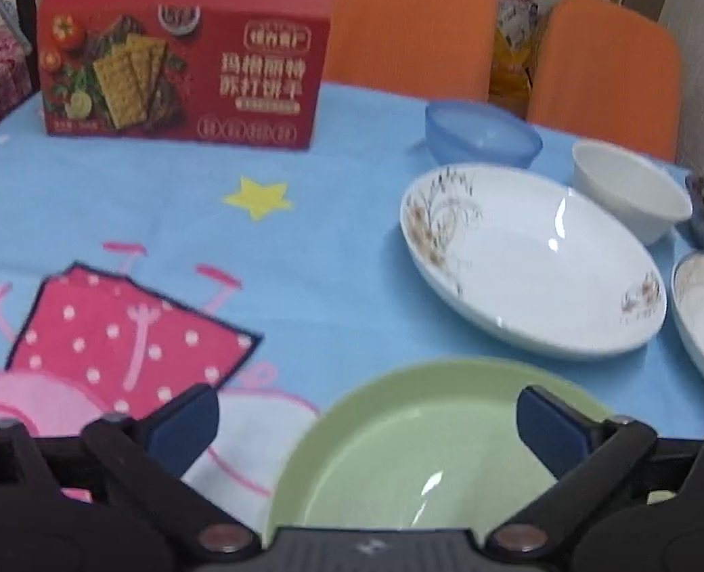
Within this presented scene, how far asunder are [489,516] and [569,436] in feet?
0.297

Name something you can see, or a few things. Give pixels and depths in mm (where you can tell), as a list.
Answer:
- table (89, 225): 282 mm
- white bowl (631, 191)
- blue bowl (482, 140)
- white floral plate (529, 258): 327 mm
- red cracker box (184, 62): 328 mm
- green plate (428, 448): 198 mm

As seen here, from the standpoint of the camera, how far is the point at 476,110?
42.1 centimetres

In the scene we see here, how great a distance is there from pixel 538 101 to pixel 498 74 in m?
0.355

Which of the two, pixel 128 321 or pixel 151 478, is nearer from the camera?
pixel 151 478

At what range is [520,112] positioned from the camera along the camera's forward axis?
1.172 m

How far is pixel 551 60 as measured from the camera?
0.859 m

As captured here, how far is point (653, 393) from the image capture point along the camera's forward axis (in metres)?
0.252

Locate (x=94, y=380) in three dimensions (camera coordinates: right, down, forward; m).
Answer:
(-0.117, 0.043, 0.205)

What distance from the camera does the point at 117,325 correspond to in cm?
22.9

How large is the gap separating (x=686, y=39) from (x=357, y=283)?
1333 millimetres

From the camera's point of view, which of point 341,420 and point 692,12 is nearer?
point 341,420

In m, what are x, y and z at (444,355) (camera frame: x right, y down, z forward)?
(0.047, 0.036, 0.254)

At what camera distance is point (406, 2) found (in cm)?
80.7

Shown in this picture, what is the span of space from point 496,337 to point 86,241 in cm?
24.3

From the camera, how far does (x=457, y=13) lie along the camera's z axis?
802 millimetres

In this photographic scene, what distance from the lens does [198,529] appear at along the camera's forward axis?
0.207ft

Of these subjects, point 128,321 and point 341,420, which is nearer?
point 341,420
